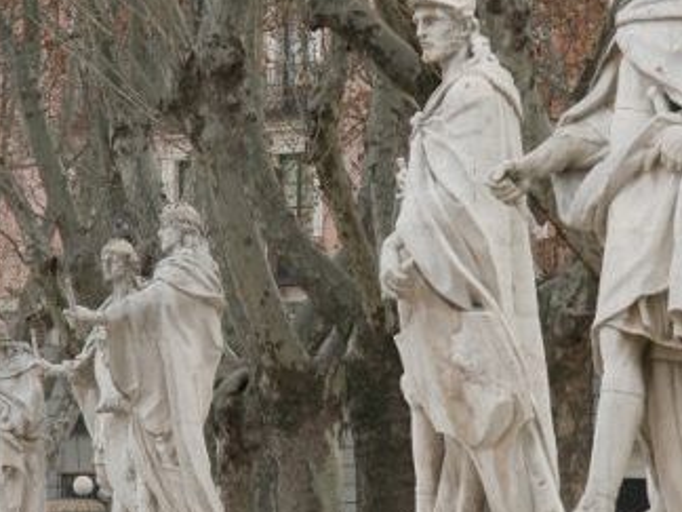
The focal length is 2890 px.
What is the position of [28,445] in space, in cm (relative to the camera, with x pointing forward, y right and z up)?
(2521, -273, -166)

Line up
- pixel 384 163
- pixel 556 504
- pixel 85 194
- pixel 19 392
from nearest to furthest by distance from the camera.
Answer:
pixel 556 504
pixel 384 163
pixel 19 392
pixel 85 194

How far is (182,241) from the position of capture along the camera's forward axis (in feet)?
63.2

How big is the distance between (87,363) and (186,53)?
10.7 feet

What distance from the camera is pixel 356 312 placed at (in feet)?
66.5

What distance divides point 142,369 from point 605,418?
33.0 ft

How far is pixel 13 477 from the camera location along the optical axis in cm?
2512

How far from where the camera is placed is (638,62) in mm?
9607

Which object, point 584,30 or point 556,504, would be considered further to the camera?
point 584,30

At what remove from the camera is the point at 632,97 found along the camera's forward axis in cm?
962

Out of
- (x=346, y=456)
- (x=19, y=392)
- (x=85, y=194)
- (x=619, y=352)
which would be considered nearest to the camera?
(x=619, y=352)

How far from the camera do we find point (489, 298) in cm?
1236

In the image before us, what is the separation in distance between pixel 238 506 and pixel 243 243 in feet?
12.3

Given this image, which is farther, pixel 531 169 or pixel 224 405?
pixel 224 405

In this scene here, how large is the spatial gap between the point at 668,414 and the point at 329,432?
1142 cm

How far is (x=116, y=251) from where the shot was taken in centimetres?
1979

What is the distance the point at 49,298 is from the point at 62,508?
59.2ft

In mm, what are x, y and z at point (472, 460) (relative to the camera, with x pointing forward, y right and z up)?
(12317, 559, -868)

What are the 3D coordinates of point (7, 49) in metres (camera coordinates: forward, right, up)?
(24.53, -2.84, 1.76)

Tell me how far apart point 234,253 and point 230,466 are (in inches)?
135

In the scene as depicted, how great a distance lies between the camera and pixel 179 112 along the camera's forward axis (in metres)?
19.2

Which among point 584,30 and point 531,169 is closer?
point 531,169

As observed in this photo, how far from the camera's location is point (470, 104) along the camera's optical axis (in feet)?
40.5
